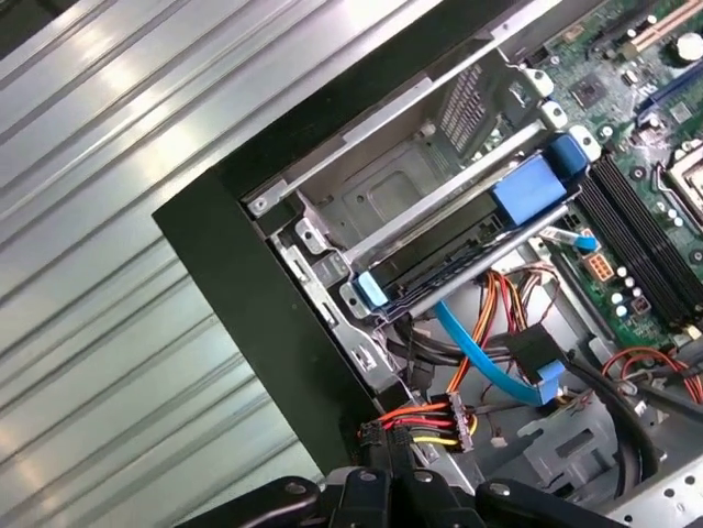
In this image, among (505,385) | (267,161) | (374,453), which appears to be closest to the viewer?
(374,453)

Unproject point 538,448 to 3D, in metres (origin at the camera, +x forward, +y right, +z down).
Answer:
(0.288, 0.125, 0.119)

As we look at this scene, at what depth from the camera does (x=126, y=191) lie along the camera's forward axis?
37.5 centimetres

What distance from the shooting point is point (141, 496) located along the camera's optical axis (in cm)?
36.9

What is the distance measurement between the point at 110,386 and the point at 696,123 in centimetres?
51.8

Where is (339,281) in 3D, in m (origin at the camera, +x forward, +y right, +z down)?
(0.202, -0.005, 0.005)

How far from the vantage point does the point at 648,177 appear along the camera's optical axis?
1.073ft

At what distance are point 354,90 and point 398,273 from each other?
82mm

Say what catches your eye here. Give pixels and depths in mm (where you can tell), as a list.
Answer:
- disk (452, 257): 200 mm
- blue data cable (482, 359)
- black power connector (460, 422): 180 mm

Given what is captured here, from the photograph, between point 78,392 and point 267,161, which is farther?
point 78,392

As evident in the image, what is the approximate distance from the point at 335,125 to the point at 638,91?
0.911 ft

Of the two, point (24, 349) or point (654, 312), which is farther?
point (24, 349)

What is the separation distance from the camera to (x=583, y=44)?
12.99 inches

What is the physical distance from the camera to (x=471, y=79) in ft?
0.78

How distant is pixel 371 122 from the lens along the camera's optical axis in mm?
189

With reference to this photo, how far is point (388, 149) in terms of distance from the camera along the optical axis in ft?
1.12

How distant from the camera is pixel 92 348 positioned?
375 mm

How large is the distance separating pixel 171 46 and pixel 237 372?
0.933ft
